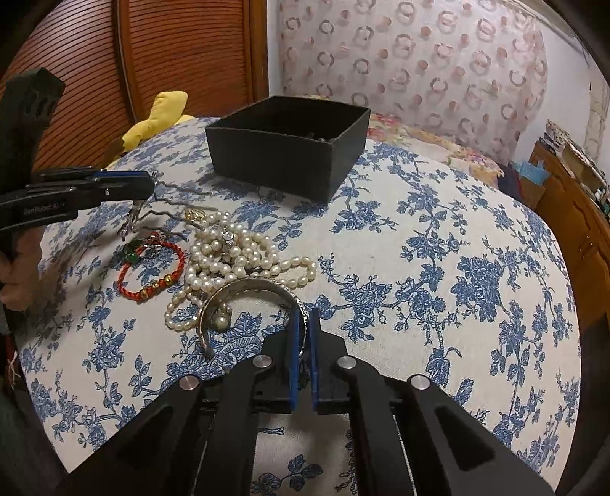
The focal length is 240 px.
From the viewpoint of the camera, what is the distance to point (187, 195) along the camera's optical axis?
8.22 inches

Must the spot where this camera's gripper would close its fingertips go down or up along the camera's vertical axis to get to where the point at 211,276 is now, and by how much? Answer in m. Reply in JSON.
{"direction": "up", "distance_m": 0.024}

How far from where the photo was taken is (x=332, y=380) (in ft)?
0.241

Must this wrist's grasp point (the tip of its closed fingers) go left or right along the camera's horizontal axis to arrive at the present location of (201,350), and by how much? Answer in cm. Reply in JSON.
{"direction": "left", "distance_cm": 6.0}

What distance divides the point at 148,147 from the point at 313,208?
33.7 centimetres

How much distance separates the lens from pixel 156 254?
162 millimetres

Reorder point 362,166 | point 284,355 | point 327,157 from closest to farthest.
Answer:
point 284,355
point 327,157
point 362,166

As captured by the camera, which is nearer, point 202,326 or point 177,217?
point 202,326

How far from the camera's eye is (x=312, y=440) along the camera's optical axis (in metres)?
0.090

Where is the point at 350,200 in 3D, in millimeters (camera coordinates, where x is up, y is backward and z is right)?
(50, -200, 41)

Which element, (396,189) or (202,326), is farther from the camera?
(396,189)

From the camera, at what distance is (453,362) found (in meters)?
0.110

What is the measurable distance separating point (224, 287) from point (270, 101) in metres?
0.245

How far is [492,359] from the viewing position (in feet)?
0.349

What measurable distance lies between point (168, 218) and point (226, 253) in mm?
86

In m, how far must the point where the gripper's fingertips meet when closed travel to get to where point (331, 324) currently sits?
0.015

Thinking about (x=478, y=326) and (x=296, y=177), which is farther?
(x=296, y=177)

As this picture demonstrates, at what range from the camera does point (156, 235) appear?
17.5 cm

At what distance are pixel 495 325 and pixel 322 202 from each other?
0.559ft

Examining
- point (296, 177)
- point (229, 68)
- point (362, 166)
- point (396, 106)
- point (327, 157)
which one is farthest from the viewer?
point (396, 106)

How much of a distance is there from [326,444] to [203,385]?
0.069 metres

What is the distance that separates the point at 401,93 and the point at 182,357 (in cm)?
211.2

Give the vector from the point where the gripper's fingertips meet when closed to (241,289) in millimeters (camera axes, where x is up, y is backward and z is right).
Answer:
(17, -11, -39)

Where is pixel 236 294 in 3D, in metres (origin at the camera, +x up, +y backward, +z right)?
(-0.023, -0.142, -0.042)

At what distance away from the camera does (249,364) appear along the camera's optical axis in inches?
3.01

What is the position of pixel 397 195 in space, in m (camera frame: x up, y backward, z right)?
(0.060, -0.207, 0.090)

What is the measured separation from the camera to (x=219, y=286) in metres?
0.134
